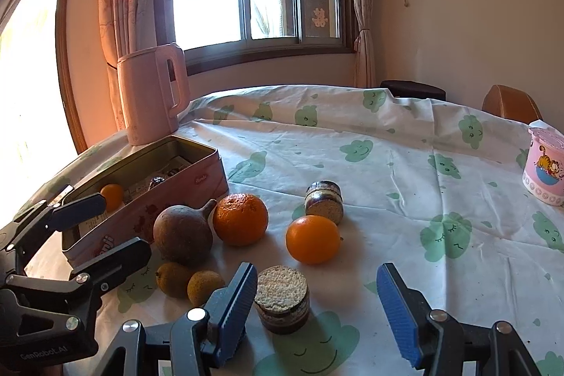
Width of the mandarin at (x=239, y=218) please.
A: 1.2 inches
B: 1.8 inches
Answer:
B
